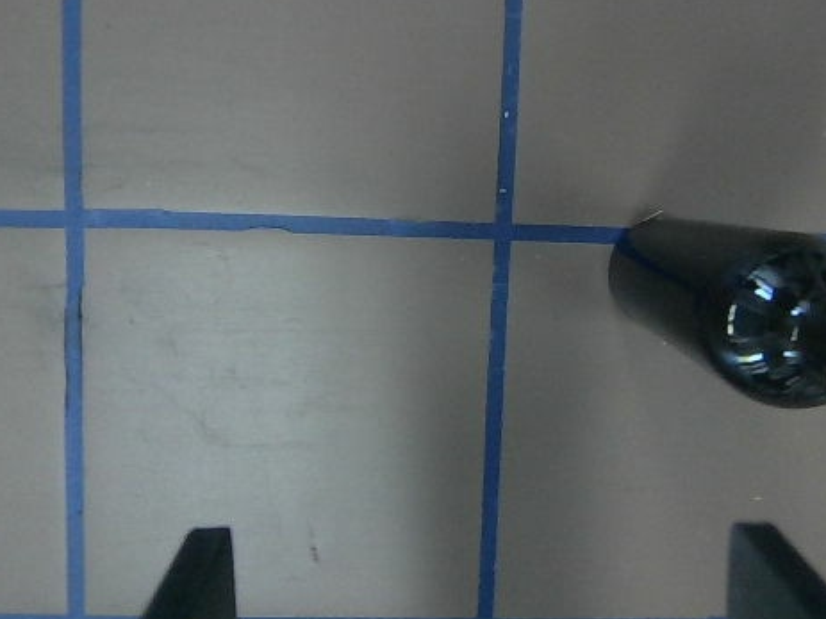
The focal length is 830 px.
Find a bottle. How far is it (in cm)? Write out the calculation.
Location: (773, 307)
Endpoints: (784, 405), (809, 235)
Size in pixels = √((809 − 784)² + (405 − 235)²) = 172 px
Real size ≈ 6.9 cm
Depth = focal length × real size ÷ size in pixels = 830 × 6.9 ÷ 172 = 33.3 cm
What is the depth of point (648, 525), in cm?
49.9
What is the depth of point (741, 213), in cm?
48.4
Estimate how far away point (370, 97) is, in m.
0.47
